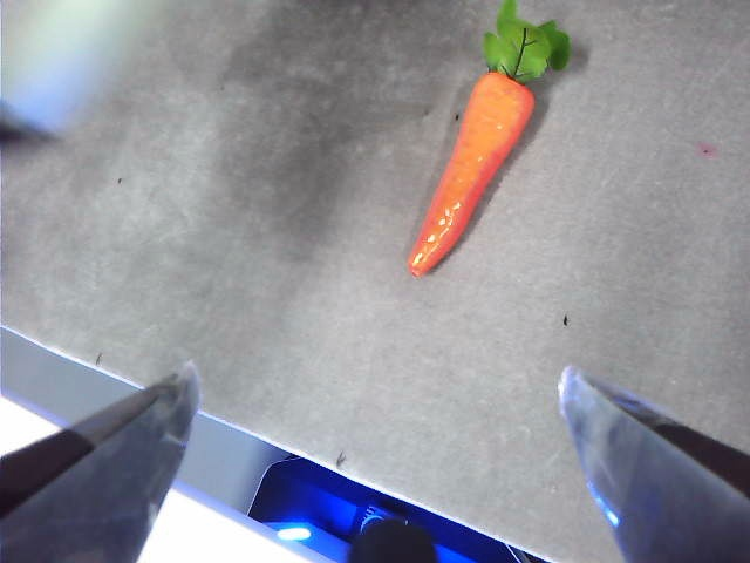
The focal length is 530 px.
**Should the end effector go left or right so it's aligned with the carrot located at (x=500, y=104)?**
right

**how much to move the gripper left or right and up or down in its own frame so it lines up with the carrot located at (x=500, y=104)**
It's 7.4 cm to the right and 5.4 cm up in the gripper's frame.

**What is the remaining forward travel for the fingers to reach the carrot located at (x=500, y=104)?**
23.6 cm ahead.

